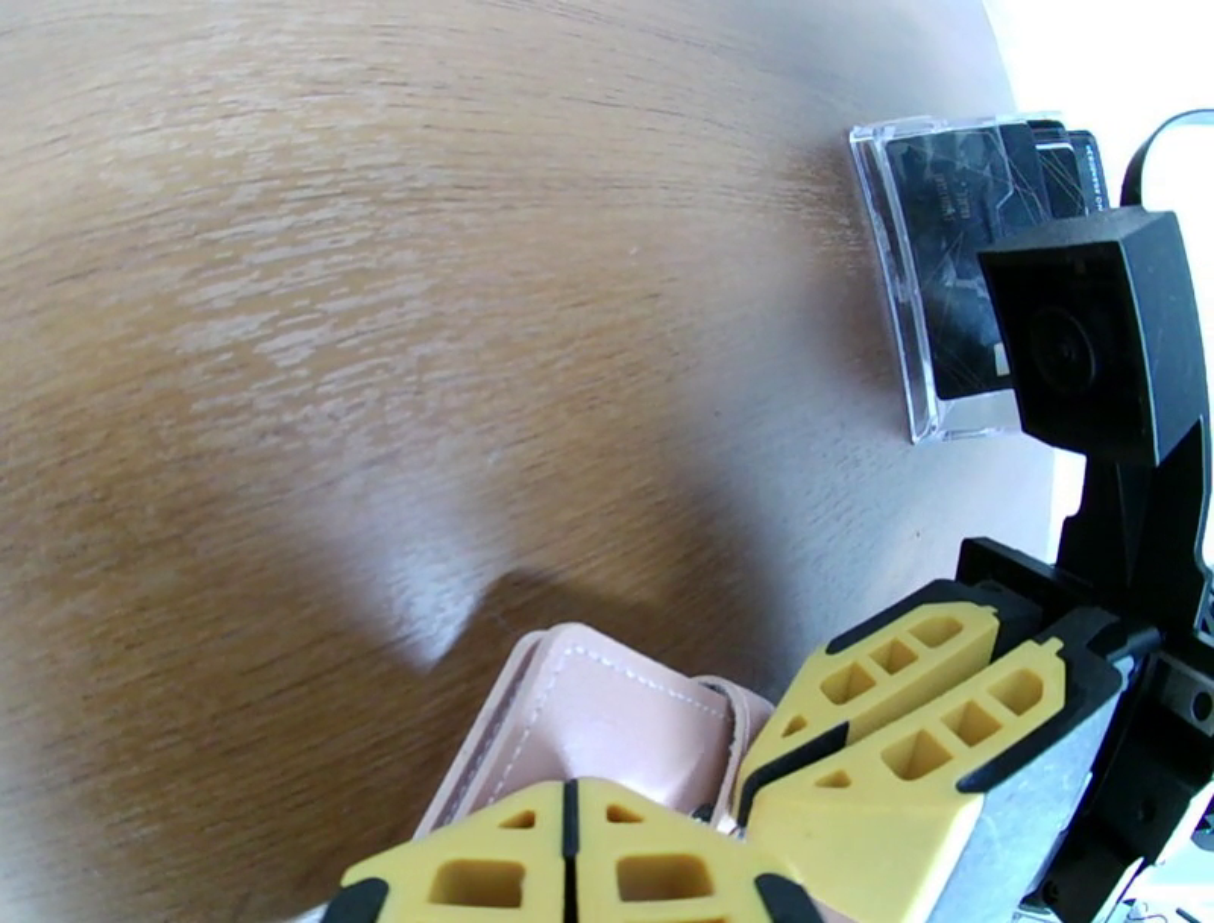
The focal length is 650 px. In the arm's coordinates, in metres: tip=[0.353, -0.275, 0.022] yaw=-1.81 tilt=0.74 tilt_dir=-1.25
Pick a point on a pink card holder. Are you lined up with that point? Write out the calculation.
Pink card holder: pixel (578, 706)
Spot straight below the gripper: (578, 780)
Gap right in the picture: about 0.001 m
Gap up in the picture: about 0.014 m
Picture right, in the arm's axes = (cos(yaw), sin(yaw)) = (cos(-1.81), sin(-1.81)) = (-0.237, -0.972)
Picture up, in the arm's axes = (-sin(yaw), cos(yaw)) = (0.972, -0.237)
Move = gap right * picture right + gap up * picture up = 0.001 * (-0.237, -0.972) + 0.014 * (0.972, -0.237) = (0.013, -0.004) m
New position = tip + move = (0.353, -0.275) + (0.013, -0.004) = (0.366, -0.279) m
Length of the move = sqrt(0.013^2 + (-0.004)^2) = 0.014 m
Lined up (within 0.02 m)? 0.014 < 0.02, so yes
